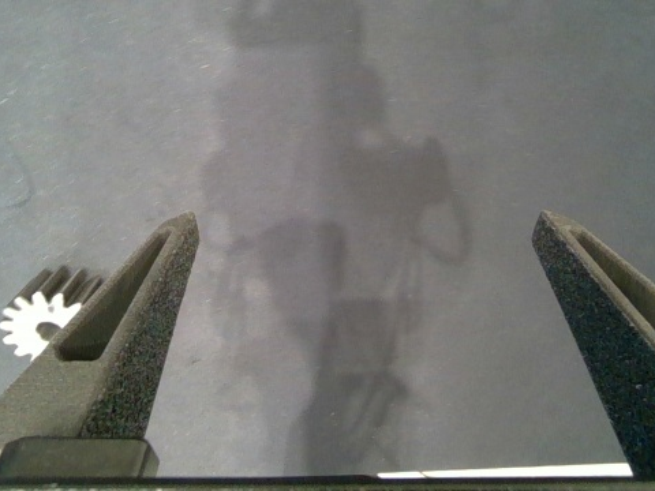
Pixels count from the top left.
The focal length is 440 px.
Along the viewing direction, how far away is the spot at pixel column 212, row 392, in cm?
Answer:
30.4
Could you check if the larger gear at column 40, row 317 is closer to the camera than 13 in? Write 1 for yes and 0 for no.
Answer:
1
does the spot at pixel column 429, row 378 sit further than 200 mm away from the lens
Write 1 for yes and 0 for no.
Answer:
1
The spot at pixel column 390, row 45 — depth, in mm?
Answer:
215
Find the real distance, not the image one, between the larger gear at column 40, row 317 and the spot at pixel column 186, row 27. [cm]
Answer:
16.6
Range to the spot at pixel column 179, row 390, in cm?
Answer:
30.1
